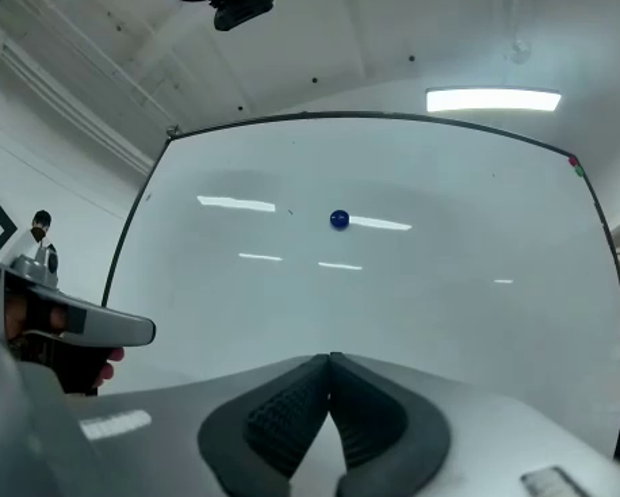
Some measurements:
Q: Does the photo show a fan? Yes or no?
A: No.
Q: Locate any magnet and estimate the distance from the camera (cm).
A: (340, 220), 31.1 centimetres
